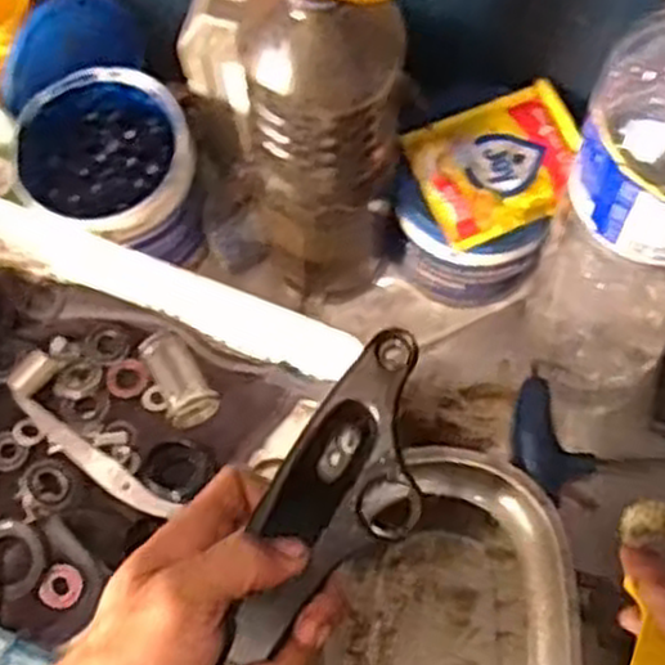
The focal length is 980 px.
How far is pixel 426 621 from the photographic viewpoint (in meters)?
0.558

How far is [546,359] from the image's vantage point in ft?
2.006

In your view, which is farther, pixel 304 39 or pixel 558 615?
pixel 558 615

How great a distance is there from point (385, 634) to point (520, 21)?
13.96 inches

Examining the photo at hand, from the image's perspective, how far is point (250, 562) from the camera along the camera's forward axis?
1.240 ft

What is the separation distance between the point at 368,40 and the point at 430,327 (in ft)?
0.772

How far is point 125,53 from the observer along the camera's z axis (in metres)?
0.682

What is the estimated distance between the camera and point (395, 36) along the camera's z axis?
1.455 ft

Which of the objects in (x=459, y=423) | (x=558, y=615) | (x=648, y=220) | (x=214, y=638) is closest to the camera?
(x=214, y=638)

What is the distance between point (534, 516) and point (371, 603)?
0.357 feet

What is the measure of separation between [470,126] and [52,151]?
253 mm

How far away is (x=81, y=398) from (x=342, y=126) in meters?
0.256

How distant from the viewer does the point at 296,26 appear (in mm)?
433

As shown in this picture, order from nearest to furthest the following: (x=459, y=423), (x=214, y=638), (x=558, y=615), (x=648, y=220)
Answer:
(x=214, y=638), (x=648, y=220), (x=558, y=615), (x=459, y=423)

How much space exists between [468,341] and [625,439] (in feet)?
0.388

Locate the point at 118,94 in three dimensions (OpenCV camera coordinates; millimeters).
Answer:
(-130, -143, 633)

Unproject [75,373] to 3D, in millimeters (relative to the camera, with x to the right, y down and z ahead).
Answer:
(-159, 27, 622)

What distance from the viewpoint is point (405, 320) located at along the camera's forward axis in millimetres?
634

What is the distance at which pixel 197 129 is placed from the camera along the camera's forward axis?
65.2cm

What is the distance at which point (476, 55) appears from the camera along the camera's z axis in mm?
574

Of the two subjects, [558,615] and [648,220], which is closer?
[648,220]

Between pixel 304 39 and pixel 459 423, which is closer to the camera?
pixel 304 39

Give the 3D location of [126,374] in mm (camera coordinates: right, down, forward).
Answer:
(-128, 28, 623)
